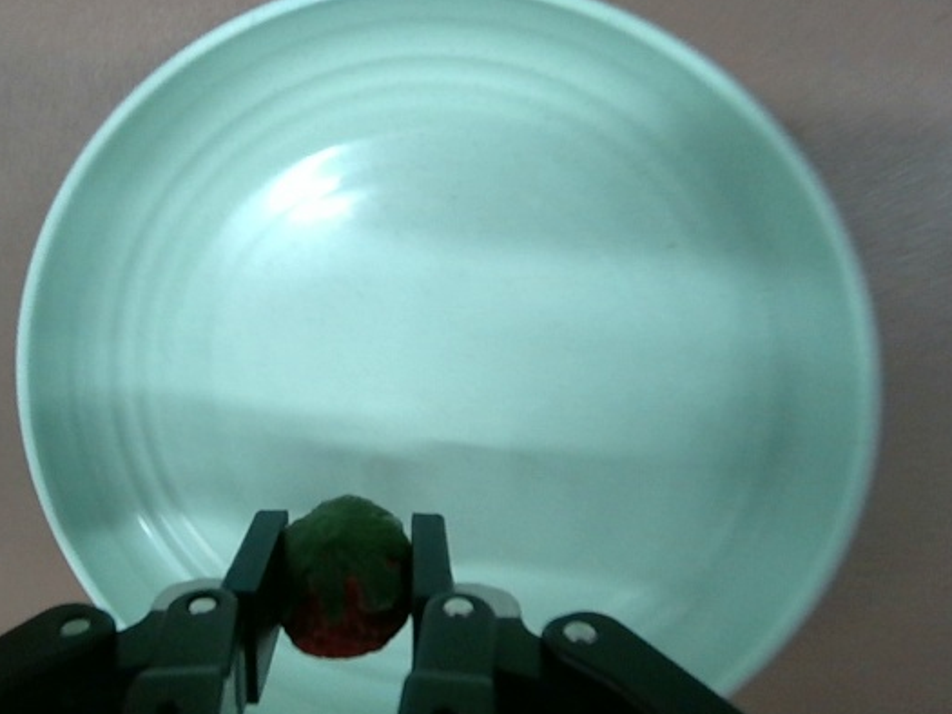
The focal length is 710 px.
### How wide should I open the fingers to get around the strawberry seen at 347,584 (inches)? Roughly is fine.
1

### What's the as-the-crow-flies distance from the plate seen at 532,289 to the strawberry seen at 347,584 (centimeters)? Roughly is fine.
8

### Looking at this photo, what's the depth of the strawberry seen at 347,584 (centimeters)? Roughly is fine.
13

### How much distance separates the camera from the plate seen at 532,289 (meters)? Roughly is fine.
0.18

